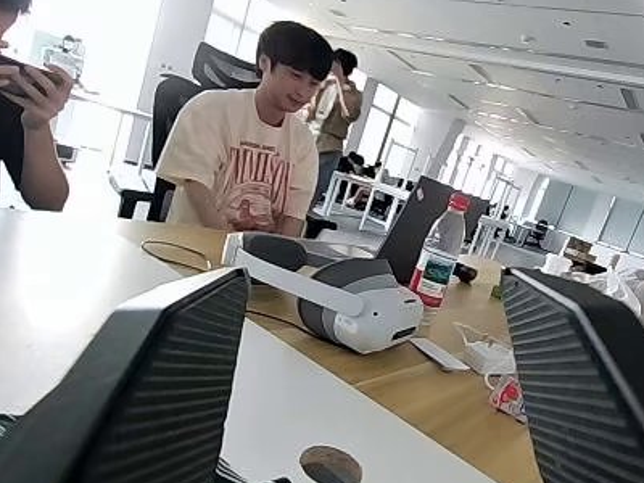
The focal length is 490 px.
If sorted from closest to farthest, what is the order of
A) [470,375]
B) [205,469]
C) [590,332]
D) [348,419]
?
[590,332] → [205,469] → [348,419] → [470,375]

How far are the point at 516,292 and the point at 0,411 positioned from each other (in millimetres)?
365

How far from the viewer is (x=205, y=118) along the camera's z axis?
1.167m

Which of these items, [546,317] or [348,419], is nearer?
[546,317]

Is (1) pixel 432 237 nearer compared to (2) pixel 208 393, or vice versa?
(2) pixel 208 393

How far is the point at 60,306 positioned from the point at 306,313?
25.9 cm

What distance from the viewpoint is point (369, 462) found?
391mm

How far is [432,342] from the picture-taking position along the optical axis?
0.742 metres

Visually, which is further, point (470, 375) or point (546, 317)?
point (470, 375)

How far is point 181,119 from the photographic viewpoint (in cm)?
116.1

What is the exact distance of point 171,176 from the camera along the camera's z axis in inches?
45.47

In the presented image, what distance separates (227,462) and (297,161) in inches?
38.46

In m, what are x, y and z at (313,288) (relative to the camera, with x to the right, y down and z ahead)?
(-0.010, 0.058, 0.599)

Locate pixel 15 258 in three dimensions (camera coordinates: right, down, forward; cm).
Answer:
(-34.9, 2.0, 61.1)

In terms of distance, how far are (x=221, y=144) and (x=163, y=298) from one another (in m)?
1.137

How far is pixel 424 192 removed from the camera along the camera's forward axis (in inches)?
36.33

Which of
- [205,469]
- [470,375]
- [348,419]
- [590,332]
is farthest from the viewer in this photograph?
[470,375]

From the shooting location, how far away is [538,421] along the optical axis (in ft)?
0.258

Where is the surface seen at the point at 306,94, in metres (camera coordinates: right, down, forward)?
(-0.033, -0.344, 1.162)

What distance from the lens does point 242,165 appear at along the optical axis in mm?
1190

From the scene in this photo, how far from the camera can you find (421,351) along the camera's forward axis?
68.6cm

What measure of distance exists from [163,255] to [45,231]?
0.529 ft

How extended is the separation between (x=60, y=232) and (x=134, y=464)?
0.804 m
